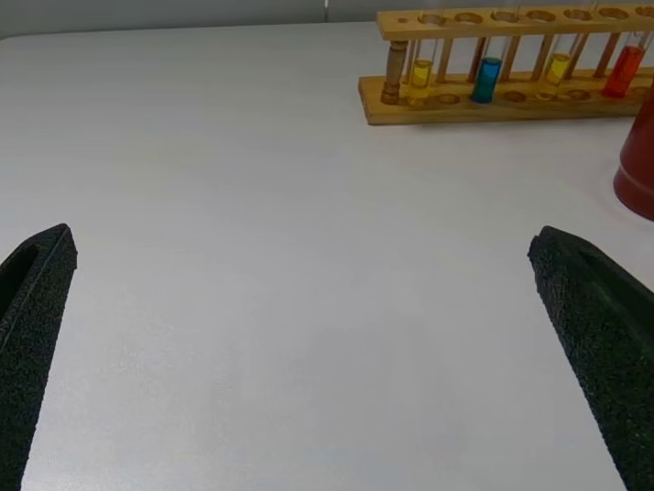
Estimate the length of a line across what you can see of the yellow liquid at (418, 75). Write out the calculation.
Real size ≈ 4.5 cm
Opposite edges: (414, 107), (421, 58)
Apparent size = √((421 - 414)² + (107 - 58)²) = 49 px
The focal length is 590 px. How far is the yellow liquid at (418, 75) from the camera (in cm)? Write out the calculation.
Distance = focal length · real size / apparent size = 590 · 4.5 / 49 = 54.2 cm
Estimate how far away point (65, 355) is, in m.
0.351
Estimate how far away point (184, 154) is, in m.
0.490
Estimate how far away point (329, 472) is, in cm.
29.5
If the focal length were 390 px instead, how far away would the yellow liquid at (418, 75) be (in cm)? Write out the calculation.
Distance = focal length · real size / apparent size = 390 · 4.5 / 49 = 35.8 cm
